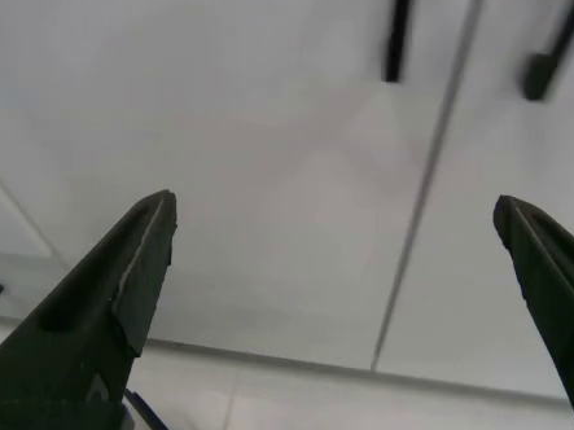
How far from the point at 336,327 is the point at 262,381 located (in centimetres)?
23.0

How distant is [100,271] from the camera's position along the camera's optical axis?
9.1 centimetres

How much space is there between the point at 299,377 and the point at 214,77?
549mm

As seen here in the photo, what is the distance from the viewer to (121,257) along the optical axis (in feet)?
0.314

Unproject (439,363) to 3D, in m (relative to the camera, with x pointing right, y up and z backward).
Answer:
(0.212, -0.206, -0.576)

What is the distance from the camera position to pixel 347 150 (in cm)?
32.5

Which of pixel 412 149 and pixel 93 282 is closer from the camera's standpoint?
pixel 93 282

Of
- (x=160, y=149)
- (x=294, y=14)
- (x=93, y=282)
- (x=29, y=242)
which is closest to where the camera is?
(x=93, y=282)

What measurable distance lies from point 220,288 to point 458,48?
1.234ft

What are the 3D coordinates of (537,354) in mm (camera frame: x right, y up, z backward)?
(316, -177, -519)

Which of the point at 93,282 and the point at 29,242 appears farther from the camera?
the point at 29,242

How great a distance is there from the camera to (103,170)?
0.386 m

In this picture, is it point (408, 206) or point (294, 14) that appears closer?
point (294, 14)

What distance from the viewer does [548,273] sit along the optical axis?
0.313 ft

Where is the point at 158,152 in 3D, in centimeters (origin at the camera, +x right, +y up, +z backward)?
(-10.7, 5.2, -35.7)

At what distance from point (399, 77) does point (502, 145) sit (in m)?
0.097

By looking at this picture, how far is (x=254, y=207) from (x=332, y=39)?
0.178 metres

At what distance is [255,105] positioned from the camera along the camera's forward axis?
307 millimetres

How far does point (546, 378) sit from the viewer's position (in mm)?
578

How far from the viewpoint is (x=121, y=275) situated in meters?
0.091

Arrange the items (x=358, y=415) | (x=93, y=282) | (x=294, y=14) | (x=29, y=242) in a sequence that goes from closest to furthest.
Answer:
(x=93, y=282)
(x=294, y=14)
(x=29, y=242)
(x=358, y=415)

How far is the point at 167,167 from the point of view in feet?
1.213

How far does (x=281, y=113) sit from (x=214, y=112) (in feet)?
0.166
